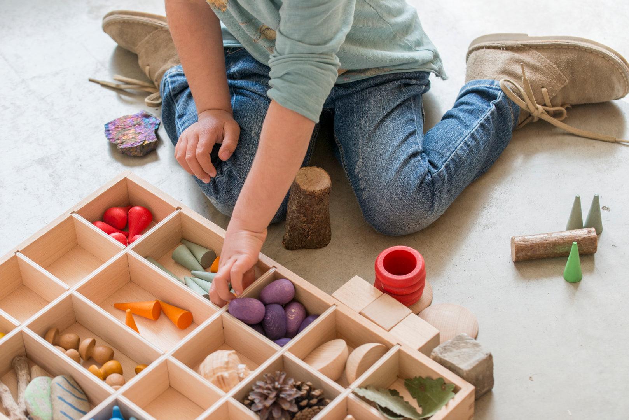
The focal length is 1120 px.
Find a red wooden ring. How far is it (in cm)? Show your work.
Pixel: (400, 267)
Opposite edges: (374, 267), (424, 266)
Apparent size = √((424 − 374)² + (267 − 266)²) = 50 px
True size ≈ 4.6 cm
Depth = focal length × true size / apparent size = 1120 × 4.6 / 50 = 103.0 cm
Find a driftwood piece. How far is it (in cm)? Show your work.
Pixel: (308, 210)
Opposite edges: (304, 247), (314, 166)
Apparent size = √((314 − 304)² + (247 − 166)²) = 82 px
True size ≈ 7.8 cm
Depth = focal length × true size / apparent size = 1120 × 7.8 / 82 = 106.5 cm
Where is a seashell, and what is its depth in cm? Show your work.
Pixel: (223, 369)
Opposite edges: (200, 364), (248, 374)
Apparent size = √((248 − 200)² + (374 − 364)²) = 49 px
True size ≈ 4.1 cm
Depth = focal length × true size / apparent size = 1120 × 4.1 / 49 = 93.7 cm
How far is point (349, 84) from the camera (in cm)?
110.5
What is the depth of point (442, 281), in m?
1.072
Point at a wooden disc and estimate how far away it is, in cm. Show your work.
Pixel: (450, 320)
Opposite edges: (420, 312), (477, 327)
Apparent size = √((477 − 420)² + (327 − 312)²) = 59 px
True size ≈ 5.4 cm
Depth = focal length × true size / apparent size = 1120 × 5.4 / 59 = 102.5 cm
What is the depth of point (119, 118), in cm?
124.2
